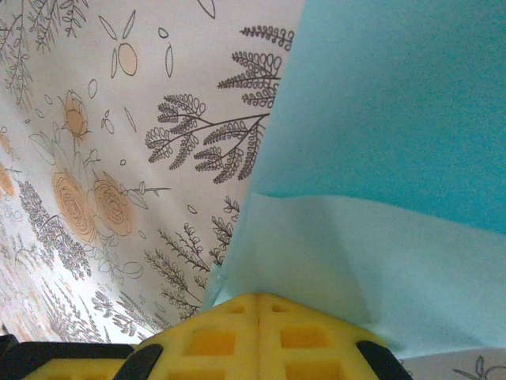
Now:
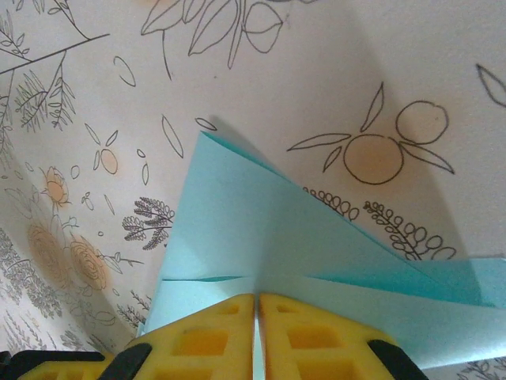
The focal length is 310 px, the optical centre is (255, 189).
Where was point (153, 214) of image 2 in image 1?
[180, 117]
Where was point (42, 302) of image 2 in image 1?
[72, 263]
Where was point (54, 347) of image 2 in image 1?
[86, 313]
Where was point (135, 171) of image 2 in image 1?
[157, 61]
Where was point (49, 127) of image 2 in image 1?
[63, 38]
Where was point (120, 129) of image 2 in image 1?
[138, 7]
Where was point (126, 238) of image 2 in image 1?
[150, 160]
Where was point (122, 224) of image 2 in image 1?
[146, 141]
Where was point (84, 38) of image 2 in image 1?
out of view
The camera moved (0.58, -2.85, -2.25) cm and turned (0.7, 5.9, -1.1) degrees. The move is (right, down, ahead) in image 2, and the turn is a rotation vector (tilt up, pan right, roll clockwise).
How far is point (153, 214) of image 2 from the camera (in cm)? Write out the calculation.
In image 1: (180, 117)
Lens distortion: small
Corrected for the turn = (180, 117) rotated by (-0.7, -5.9, 1.1) degrees = (147, 117)
Parallax in y = 117 - 214 = -97 px
Pixels from centre = 117 - 189 = -72 px
Depth = (focal length · move down - pixels from centre · move ahead) / parallax = (310 · (-2.85) - (-72) · (-2.25)) / (-97) = (-883.5 - 162) / (-97) = -1045.5 / (-97) = 10.8 cm
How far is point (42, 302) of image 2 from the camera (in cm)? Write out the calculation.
In image 1: (72, 263)
Lens distortion: small
Corrected for the turn = (72, 263) rotated by (-0.7, -5.9, 1.1) degrees = (24, 268)
Parallax in y = 268 - 302 = -34 px
Pixels from centre = 268 - 189 = 79 px
Depth = (focal length · move down - pixels from centre · move ahead) / parallax = (310 · (-2.85) - 79 · (-2.25)) / (-34) = (-883.5 - (-177.75)) / (-34) = -705.75 / (-34) = 20.8 cm
